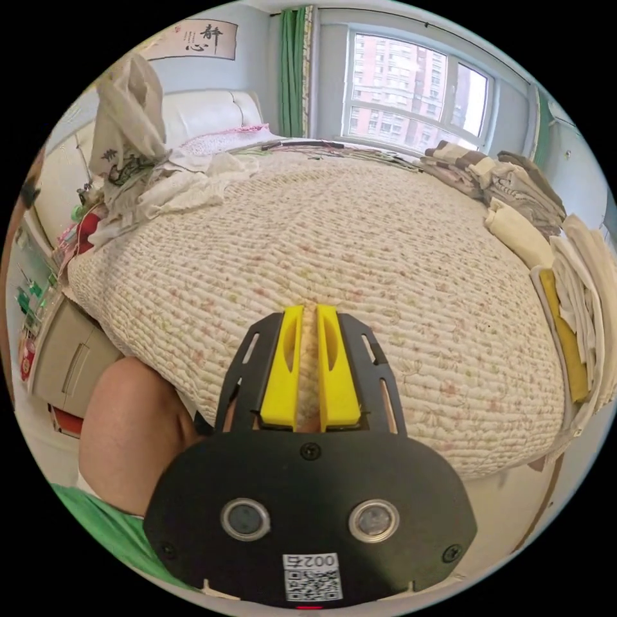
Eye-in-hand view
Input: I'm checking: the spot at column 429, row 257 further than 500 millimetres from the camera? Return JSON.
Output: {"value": false}
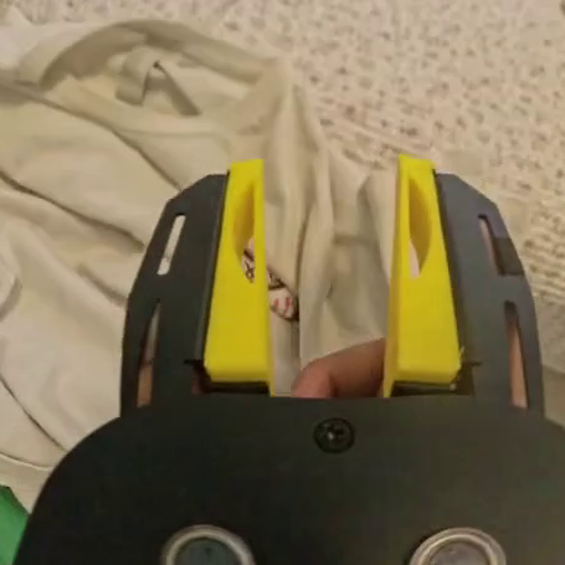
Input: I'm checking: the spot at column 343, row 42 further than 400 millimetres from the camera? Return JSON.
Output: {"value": false}
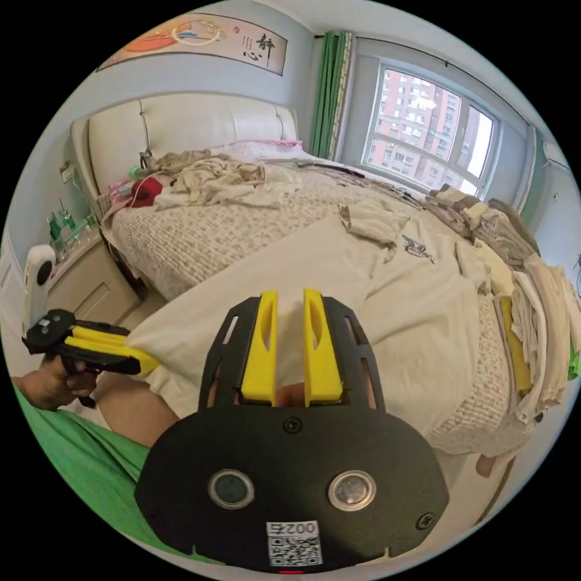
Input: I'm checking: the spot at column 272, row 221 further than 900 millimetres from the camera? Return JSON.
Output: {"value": false}
